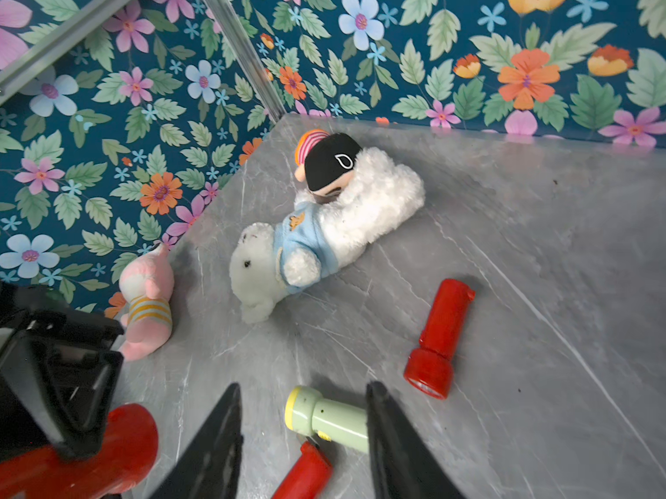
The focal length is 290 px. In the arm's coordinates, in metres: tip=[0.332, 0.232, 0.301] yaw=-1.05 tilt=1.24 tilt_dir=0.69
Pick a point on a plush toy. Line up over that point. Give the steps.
Plush toy: pixel (301, 237)
Where the gripper would land: (421, 479)
Offset right in the picture: about -0.079 m
Offset up in the picture: about 0.237 m
Picture right, in the arm's axes = (cos(yaw), sin(yaw)) = (cos(-1.05), sin(-1.05)) = (0.498, -0.867)
Picture up, in the arm's axes = (-sin(yaw), cos(yaw)) = (0.867, 0.498)
Move = offset right * picture right + offset up * picture up = -0.079 * (0.498, -0.867) + 0.237 * (0.867, 0.498) = (0.166, 0.187) m
New position = tip + move = (0.332, 0.232) + (0.166, 0.187) = (0.498, 0.419) m
Distance to move = sqrt(0.166^2 + 0.187^2) = 0.250 m
Lined up before moving (within 0.02 m)? 0.250 >= 0.02, so no
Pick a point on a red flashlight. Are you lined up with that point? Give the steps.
Red flashlight: pixel (429, 371)
Where the gripper would land: (421, 479)
Offset right in the picture: about 0.033 m
Offset up in the picture: about 0.078 m
Picture right, in the arm's axes = (cos(yaw), sin(yaw)) = (cos(-1.05), sin(-1.05)) = (0.498, -0.867)
Picture up, in the arm's axes = (-sin(yaw), cos(yaw)) = (0.867, 0.498)
Move = offset right * picture right + offset up * picture up = 0.033 * (0.498, -0.867) + 0.078 * (0.867, 0.498) = (0.084, 0.010) m
New position = tip + move = (0.332, 0.232) + (0.084, 0.010) = (0.416, 0.242) m
Distance to move = sqrt(0.084^2 + 0.010^2) = 0.085 m
Lined up (within 0.02 m)? 0.085 >= 0.02, so no
